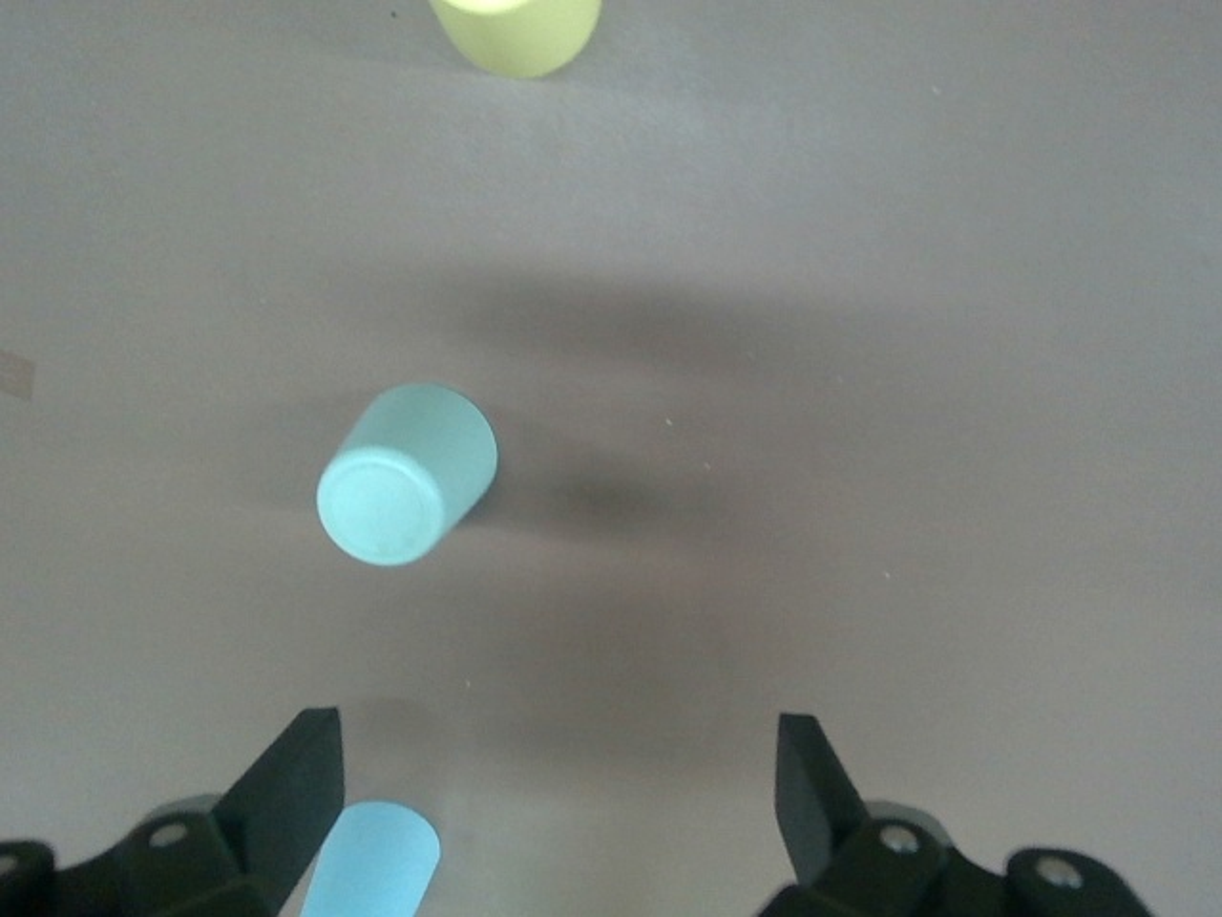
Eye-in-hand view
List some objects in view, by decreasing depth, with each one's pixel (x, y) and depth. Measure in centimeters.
light blue cup: [379, 858], 45.0 cm
light blue cup: [419, 457], 32.0 cm

